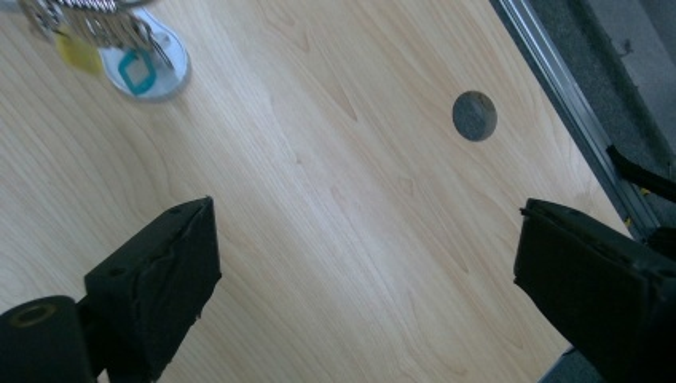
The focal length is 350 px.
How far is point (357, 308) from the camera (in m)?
0.300
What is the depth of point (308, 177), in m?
0.293
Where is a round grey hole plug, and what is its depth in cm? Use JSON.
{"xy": [475, 115], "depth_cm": 33.9}
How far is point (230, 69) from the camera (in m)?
0.280
